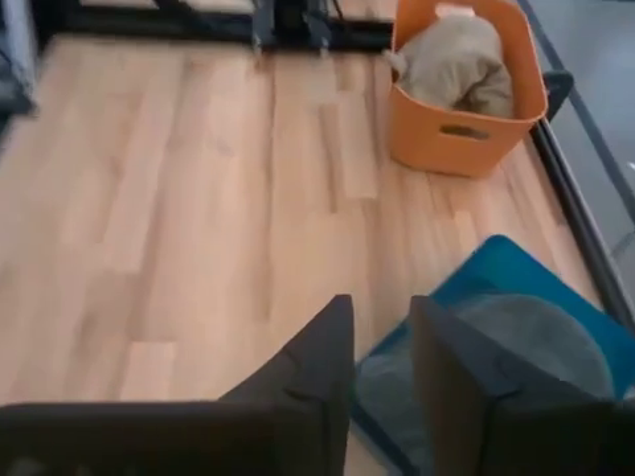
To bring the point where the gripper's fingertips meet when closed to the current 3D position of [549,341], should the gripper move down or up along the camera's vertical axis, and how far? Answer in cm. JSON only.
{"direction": "down", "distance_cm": 6.7}

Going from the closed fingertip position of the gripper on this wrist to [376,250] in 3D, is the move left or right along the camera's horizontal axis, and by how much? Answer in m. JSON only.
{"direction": "right", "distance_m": 0.052}

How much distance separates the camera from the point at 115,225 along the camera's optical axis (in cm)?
50.2

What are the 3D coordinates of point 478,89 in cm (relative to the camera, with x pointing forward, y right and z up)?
(53.6, 20.4, 18.9)

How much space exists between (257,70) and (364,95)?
0.556 ft

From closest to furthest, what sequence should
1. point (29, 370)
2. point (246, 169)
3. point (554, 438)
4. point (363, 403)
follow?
point (554, 438), point (363, 403), point (29, 370), point (246, 169)

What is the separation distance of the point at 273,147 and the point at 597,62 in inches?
93.65

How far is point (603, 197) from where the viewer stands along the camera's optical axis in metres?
1.653

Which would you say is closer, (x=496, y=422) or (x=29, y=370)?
(x=496, y=422)

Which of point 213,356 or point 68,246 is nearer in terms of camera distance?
point 213,356

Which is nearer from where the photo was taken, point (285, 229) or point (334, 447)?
point (334, 447)

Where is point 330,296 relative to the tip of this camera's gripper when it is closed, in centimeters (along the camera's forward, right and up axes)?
(36.3, -0.3, -4.5)

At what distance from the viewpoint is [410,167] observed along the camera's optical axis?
57.8cm

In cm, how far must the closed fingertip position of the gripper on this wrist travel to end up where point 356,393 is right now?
27.1

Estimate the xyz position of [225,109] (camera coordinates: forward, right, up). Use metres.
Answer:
(0.619, -0.129, 0.182)

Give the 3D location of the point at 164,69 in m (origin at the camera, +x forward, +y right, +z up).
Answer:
(0.657, -0.227, 0.251)

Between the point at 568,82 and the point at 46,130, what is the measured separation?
0.759 m

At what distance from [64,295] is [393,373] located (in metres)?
0.342

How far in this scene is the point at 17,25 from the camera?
0.611m

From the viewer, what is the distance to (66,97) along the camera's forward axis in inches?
24.07

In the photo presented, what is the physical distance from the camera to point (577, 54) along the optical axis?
2.223 metres

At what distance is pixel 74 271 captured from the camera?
46.8 centimetres

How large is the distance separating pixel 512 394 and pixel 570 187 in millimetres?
596

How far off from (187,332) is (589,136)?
6.688 feet

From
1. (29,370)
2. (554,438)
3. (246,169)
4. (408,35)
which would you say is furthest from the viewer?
(408,35)

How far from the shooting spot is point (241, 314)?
45.3 cm

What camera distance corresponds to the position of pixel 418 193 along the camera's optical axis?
558 mm
